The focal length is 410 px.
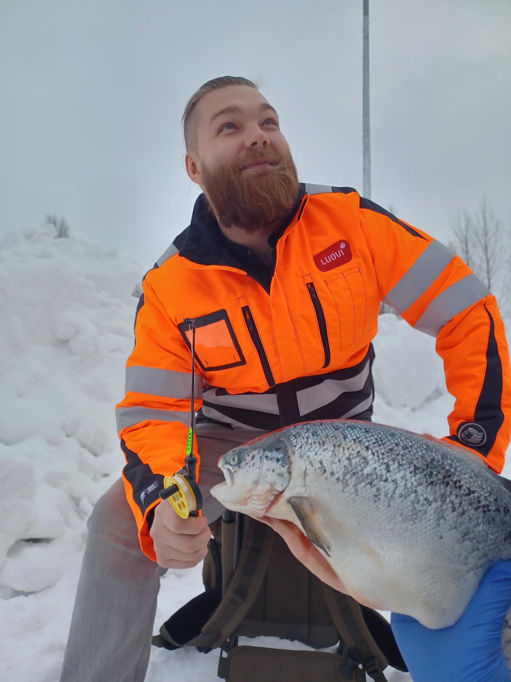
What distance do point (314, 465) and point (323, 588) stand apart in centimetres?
80

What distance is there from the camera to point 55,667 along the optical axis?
1.50 m

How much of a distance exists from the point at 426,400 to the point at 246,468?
4285 millimetres

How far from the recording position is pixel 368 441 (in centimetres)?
95

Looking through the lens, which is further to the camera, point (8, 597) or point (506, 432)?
point (8, 597)

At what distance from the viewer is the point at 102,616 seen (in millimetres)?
1294

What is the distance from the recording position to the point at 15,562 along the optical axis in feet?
6.57

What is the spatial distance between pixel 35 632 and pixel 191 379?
1.24m

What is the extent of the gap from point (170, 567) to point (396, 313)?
705cm

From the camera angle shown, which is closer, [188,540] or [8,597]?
[188,540]

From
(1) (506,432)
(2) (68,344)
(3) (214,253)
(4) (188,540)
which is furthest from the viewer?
(2) (68,344)

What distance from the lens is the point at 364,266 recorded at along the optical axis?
1.58 m

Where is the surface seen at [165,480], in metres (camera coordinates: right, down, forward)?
(-0.24, 0.37, 1.08)

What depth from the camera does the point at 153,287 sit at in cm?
166

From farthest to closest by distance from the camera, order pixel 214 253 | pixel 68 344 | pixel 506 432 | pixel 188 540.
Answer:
1. pixel 68 344
2. pixel 214 253
3. pixel 506 432
4. pixel 188 540

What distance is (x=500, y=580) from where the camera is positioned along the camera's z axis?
0.87 metres

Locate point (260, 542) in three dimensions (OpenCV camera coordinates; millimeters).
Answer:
(20, 758, 1546)

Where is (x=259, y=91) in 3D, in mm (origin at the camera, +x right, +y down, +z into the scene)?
(17, -1170, 1926)

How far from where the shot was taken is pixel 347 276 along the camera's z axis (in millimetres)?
1559

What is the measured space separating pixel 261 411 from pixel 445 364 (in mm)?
741

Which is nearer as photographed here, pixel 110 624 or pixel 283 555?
pixel 110 624

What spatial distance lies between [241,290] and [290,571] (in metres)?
1.09

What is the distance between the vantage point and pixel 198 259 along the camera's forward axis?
1.59 meters
